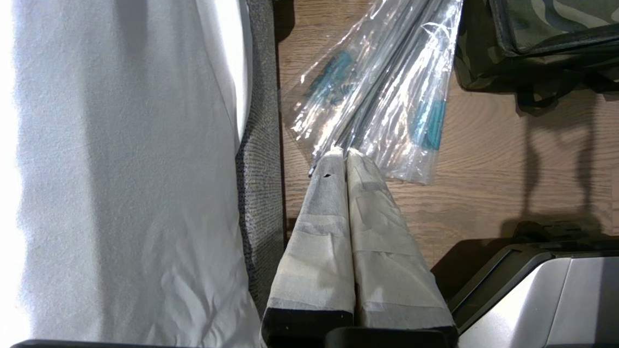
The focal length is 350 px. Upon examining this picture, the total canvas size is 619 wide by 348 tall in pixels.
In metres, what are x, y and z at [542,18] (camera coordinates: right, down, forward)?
(0.310, -0.208, 0.465)

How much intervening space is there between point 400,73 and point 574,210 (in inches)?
15.79

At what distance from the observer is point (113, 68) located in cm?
13.5

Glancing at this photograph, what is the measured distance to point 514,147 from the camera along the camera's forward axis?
0.629 meters

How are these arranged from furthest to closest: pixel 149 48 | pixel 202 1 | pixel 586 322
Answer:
pixel 586 322 > pixel 202 1 > pixel 149 48

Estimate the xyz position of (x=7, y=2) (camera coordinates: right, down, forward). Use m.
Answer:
(-0.088, -0.050, 0.102)

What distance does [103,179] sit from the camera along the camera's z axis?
0.131 m

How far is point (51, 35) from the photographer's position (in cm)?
11.2

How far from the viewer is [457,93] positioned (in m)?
0.636

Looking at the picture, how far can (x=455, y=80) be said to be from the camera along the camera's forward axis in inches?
25.10

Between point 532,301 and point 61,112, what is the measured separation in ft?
1.480

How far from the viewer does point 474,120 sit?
633 mm

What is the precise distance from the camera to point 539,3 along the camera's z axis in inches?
18.36

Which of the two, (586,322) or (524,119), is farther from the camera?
(524,119)

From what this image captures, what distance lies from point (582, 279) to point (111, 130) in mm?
463

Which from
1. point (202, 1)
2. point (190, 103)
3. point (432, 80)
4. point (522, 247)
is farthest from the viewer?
point (432, 80)

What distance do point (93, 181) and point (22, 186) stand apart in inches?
0.89

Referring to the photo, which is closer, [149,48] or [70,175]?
[70,175]

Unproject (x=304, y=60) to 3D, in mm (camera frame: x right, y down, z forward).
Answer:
(-10, -215, 667)

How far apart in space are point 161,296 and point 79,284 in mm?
53

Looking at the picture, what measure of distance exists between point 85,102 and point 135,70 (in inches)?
1.26

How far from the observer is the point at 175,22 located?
0.602 feet
